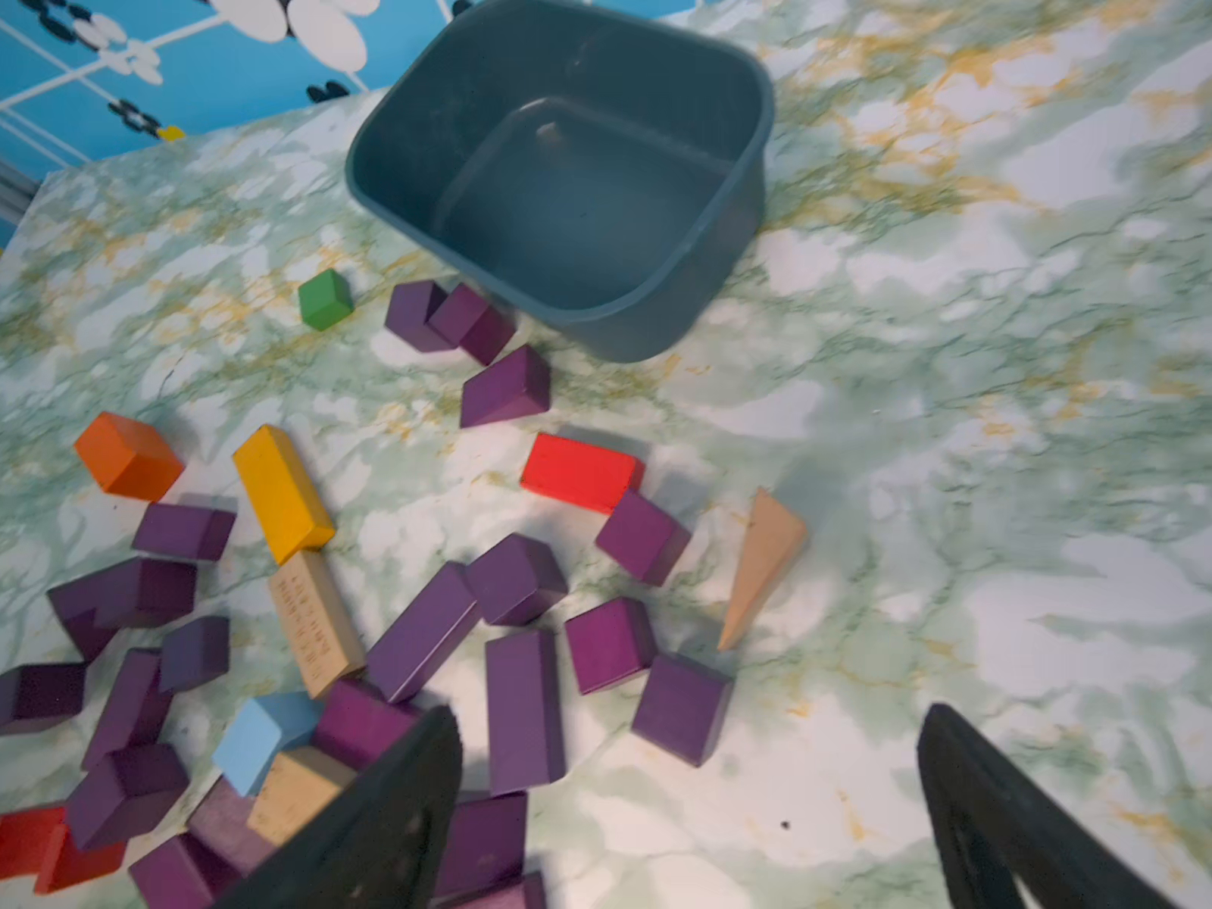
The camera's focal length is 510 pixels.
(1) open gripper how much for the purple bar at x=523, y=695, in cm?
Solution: 3.2 cm
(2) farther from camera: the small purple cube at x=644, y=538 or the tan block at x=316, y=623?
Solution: the tan block
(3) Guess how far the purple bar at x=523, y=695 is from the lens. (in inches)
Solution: 9.1 in
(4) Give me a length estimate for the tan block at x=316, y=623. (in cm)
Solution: 7.2 cm
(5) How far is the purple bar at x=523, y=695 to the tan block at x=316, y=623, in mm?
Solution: 128 mm
